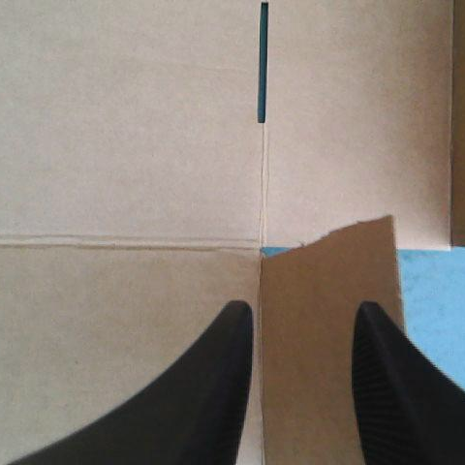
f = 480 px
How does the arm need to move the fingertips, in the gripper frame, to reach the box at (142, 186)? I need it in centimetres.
left: 7.2 cm, up: 0.6 cm, forward: 10.4 cm
